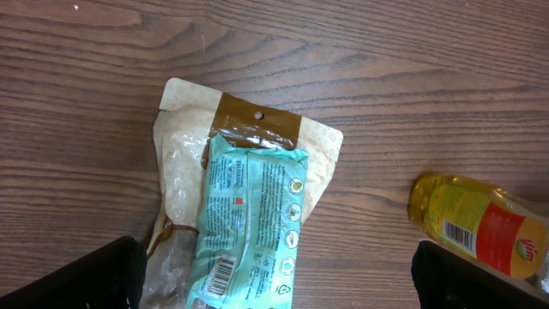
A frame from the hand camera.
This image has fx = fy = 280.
To reach the teal packet seen at (254,184), the hand has to go left.
The fingertips would draw even with the yellow bottle seen at (466,213) after a forward move of 108 mm.
The gripper's remaining advance to be level with the teal packet seen at (254,184) is 100 mm.
